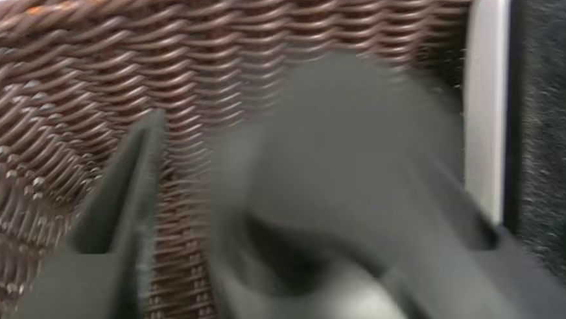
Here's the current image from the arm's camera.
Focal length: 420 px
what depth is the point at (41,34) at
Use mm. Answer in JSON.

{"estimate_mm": 133}

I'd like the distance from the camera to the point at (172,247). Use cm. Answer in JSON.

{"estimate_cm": 19.6}

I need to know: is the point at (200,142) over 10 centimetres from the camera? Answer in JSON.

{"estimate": true}

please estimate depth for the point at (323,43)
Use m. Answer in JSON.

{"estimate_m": 0.176}

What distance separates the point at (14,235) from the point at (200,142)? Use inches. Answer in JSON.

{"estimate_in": 3.4}

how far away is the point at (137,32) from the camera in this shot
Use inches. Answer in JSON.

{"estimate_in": 5.7}

